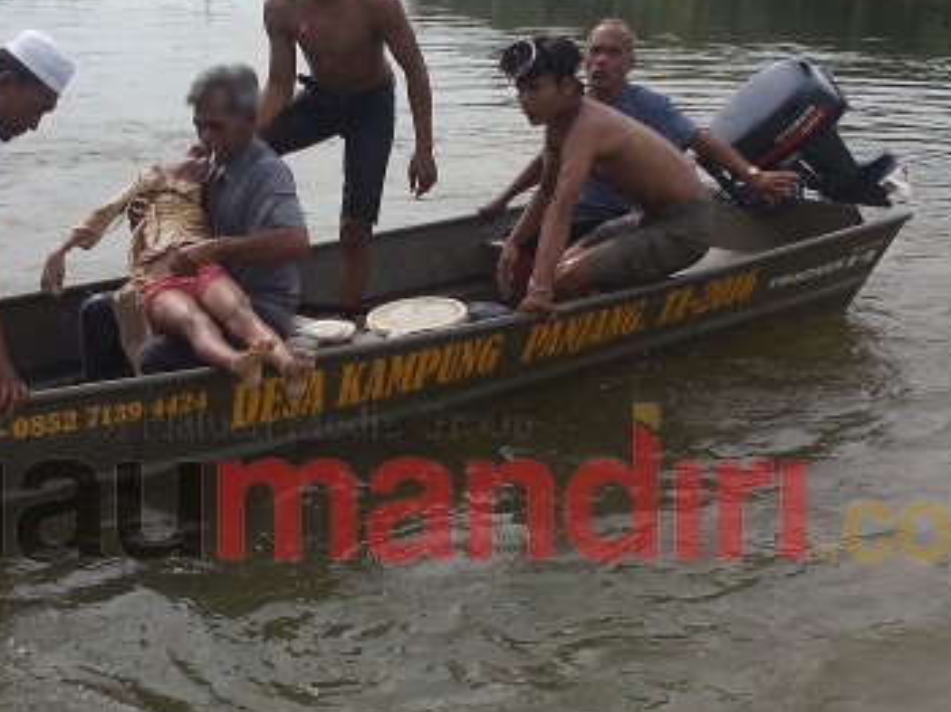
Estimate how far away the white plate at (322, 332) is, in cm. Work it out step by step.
Edges: (296, 327), (356, 332)
Physical size ≈ 26.4 cm
Size in the image = √((356 - 296)² + (332 - 327)²) = 60 px
Focal length ≈ 1450 px
Depth = focal length · physical size / size in the image = 1450 · 26.4 / 60 = 638.0 cm
